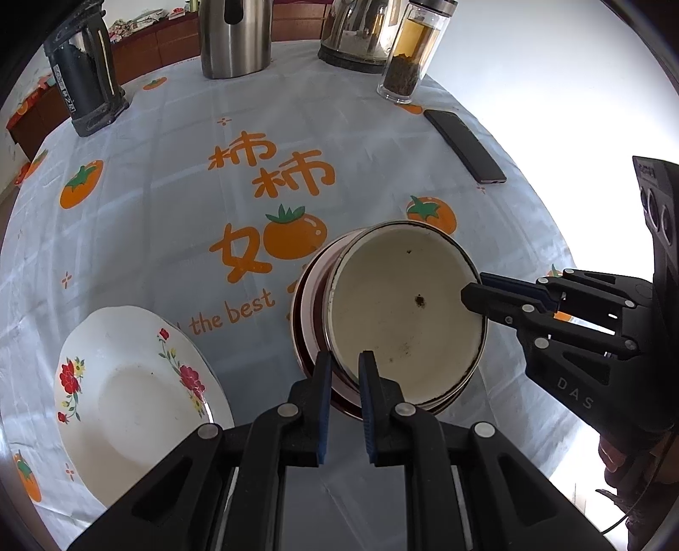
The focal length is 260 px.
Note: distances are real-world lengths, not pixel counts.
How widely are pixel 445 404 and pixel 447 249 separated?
10.0 cm

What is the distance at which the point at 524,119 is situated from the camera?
67.3 cm

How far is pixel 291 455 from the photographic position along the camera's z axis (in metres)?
0.066

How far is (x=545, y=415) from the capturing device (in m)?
0.217

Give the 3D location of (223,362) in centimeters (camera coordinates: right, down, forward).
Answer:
(-9.3, 5.5, 18.3)

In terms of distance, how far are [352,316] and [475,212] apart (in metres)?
0.226

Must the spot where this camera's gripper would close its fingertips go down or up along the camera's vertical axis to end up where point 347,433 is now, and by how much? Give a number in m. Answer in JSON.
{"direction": "down", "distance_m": 0.076}

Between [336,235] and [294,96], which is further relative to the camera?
[294,96]

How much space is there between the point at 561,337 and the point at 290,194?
0.809 feet

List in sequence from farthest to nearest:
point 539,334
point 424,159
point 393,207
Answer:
point 424,159
point 393,207
point 539,334

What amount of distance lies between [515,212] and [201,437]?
416 mm

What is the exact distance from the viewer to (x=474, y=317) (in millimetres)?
156

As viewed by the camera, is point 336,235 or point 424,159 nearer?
point 336,235

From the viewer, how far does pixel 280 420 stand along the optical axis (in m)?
0.073

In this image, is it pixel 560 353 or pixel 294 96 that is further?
pixel 294 96

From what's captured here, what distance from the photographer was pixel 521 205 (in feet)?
1.040

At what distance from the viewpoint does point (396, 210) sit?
258mm

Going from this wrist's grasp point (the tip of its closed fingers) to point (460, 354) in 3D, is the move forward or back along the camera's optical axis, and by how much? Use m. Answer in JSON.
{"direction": "forward", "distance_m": 0.024}

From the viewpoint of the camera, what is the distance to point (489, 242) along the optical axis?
0.273 meters

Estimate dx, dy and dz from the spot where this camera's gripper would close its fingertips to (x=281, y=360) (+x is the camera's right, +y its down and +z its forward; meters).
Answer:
(-0.047, 0.018, 0.062)

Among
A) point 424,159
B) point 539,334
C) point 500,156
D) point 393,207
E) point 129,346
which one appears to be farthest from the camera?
point 500,156

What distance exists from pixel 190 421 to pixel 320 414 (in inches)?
5.20

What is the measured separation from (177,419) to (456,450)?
0.184 m

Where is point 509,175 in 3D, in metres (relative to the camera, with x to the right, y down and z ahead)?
(0.276, -0.193, 0.336)

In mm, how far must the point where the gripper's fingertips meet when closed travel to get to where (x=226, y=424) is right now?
86

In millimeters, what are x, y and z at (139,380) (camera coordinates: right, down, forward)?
(-157, 69, 149)

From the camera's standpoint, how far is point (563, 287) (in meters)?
0.118
